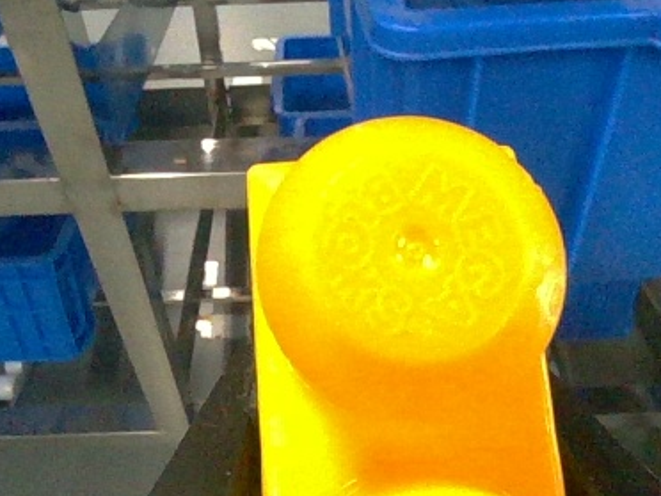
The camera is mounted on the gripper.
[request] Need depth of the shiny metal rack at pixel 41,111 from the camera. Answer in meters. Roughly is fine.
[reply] 0.46 m
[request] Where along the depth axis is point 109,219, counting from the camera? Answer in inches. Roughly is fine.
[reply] 21 in
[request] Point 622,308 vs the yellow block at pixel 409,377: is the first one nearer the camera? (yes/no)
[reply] No
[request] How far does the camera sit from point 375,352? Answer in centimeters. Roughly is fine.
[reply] 6 cm
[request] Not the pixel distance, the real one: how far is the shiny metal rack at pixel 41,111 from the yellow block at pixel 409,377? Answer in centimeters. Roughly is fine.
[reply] 45 cm
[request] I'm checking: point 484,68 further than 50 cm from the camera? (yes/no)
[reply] No
